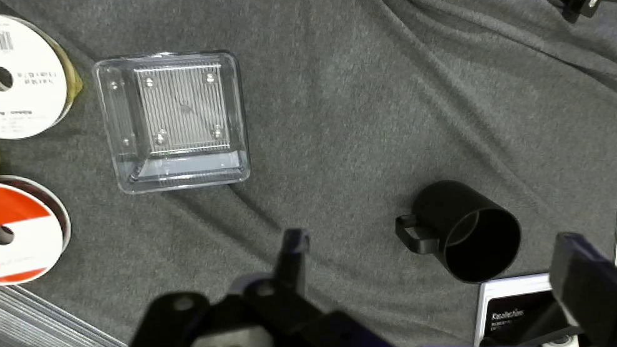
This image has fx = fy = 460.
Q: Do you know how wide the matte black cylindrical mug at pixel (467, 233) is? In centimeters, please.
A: 8.2 cm.
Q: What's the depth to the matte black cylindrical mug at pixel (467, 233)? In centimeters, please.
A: 52.7 cm.
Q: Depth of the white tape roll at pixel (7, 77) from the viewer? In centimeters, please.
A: 38.6 cm.
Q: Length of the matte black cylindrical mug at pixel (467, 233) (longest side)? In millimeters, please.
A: 123 mm.
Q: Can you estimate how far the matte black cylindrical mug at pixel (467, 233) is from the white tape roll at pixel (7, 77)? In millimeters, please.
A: 469 mm.
